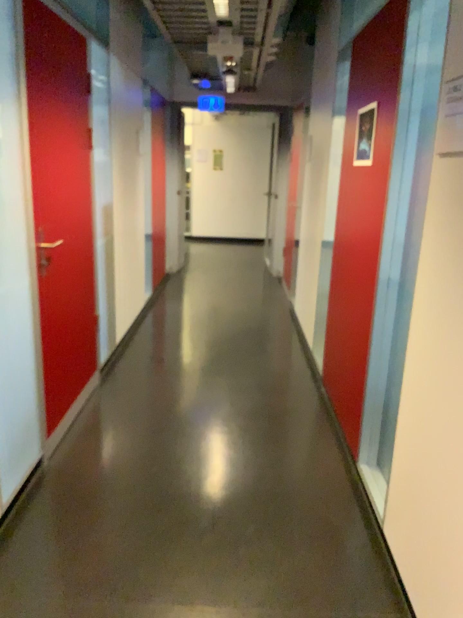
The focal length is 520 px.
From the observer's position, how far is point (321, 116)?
436 cm

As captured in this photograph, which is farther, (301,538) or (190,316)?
(190,316)

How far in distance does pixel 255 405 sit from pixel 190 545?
4.18ft

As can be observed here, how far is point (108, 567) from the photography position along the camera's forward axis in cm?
190

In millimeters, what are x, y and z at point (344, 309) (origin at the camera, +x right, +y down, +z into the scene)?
(652, 39, 2967)

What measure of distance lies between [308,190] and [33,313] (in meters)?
3.02

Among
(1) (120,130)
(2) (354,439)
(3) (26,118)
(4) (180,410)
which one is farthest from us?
(1) (120,130)

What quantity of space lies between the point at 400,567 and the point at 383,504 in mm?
239

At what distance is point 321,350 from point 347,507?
172 centimetres

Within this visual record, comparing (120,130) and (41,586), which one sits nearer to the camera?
(41,586)

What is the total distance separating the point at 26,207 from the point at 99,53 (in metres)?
1.48

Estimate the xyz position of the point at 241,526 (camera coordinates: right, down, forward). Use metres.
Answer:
(0.04, 0.92, 2.14)

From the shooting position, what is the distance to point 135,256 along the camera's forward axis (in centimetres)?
447

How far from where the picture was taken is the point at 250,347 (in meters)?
4.25

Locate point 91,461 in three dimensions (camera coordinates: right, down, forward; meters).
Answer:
(-0.68, 0.78, 2.55)

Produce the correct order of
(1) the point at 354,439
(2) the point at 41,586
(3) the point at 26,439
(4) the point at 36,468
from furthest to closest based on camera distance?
(1) the point at 354,439 > (4) the point at 36,468 > (3) the point at 26,439 > (2) the point at 41,586

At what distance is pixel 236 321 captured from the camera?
4910mm

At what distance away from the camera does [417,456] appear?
1715 mm

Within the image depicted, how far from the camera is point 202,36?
3.89 meters

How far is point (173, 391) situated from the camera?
339 centimetres

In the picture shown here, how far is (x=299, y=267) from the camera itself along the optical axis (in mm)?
4789

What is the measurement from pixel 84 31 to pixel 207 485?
240cm
